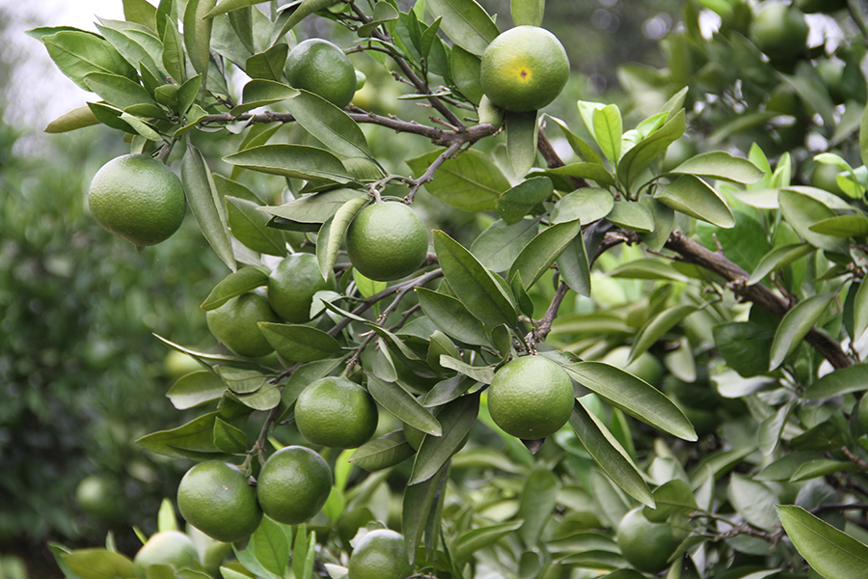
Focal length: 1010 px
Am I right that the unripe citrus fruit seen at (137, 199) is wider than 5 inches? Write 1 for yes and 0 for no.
0
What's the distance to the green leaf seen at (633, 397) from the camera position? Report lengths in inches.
The green leaf seen at (633, 397) sits about 24 inches away.
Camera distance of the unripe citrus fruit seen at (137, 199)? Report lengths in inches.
Close to 24 inches.
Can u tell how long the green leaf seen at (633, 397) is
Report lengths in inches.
About 3 inches.
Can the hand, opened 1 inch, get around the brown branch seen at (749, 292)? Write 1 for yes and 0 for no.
1
